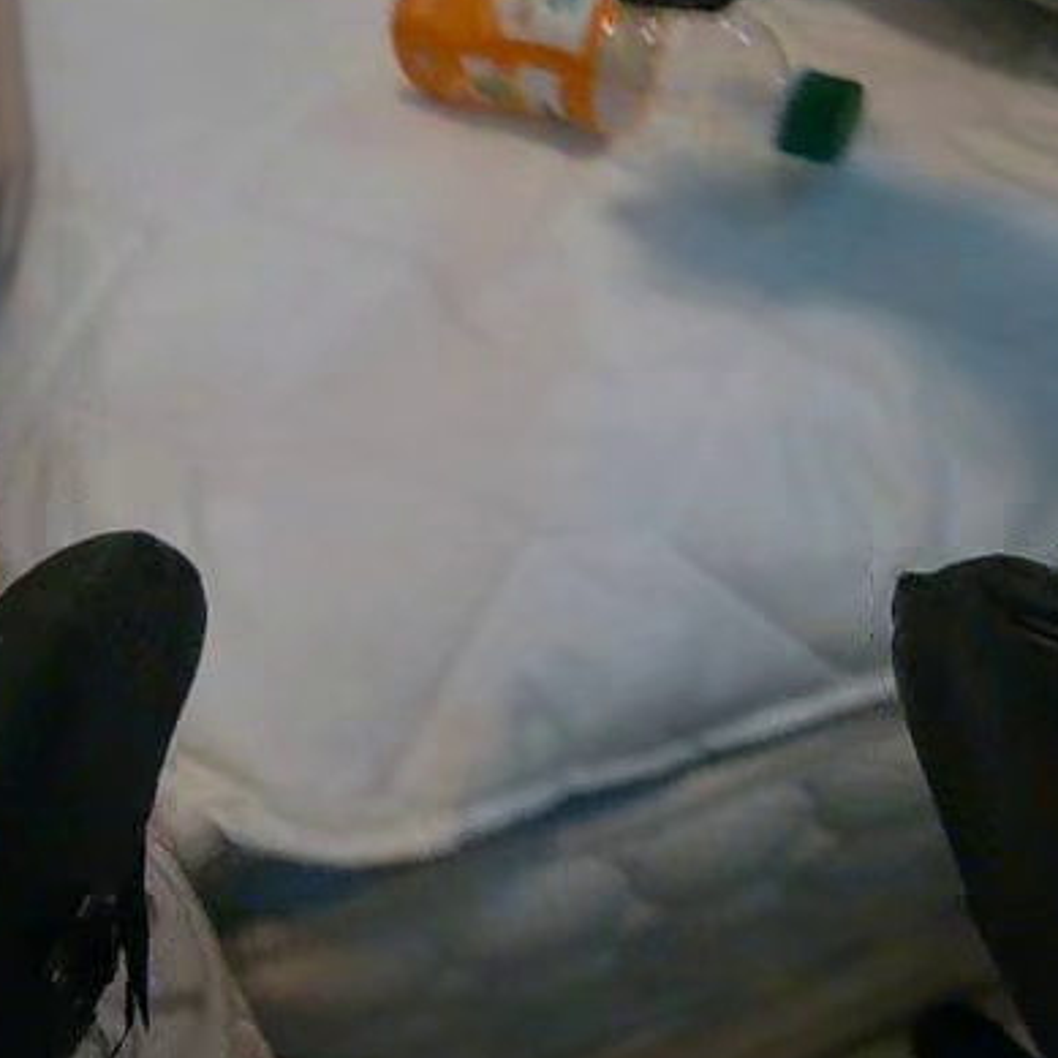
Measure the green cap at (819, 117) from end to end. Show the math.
Actual span ~ 2.7 cm
Opposite edges: (808, 158), (831, 76)
Apparent span = sqrt((831 - 808)**2 + (158 - 76)**2) = 85 px
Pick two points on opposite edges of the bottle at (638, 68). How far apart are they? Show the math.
Actual span ~ 17.6 cm
Opposite edges: (396, 12), (857, 120)
Apparent span = sqrt((857 - 396)**2 + (120 - 12)**2) = 473 px
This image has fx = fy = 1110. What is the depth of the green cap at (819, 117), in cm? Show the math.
Distance = focal length * actual span / apparent span = 1110 * 2.7 / 85 = 35.3 cm
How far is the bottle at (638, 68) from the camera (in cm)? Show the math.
Distance = focal length * actual span / apparent span = 1110 * 17.6 / 473 = 41.3 cm
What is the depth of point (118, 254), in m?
0.44
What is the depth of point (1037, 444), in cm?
34.8
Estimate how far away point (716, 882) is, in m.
0.41
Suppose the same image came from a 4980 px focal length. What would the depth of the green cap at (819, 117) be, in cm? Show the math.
Distance = focal length * actual span / apparent span = 4980 * 2.7 / 85 = 158.2 cm
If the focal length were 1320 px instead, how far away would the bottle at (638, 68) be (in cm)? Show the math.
Distance = focal length * actual span / apparent span = 1320 * 17.6 / 473 = 49.1 cm
